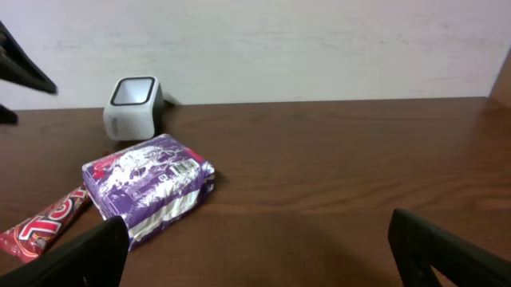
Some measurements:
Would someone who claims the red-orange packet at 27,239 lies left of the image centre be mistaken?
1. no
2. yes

1

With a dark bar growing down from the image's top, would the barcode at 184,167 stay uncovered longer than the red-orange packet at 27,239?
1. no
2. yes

1

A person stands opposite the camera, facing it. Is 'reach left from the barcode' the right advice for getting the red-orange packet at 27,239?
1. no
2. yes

1

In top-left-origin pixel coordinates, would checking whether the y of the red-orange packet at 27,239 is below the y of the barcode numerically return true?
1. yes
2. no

2

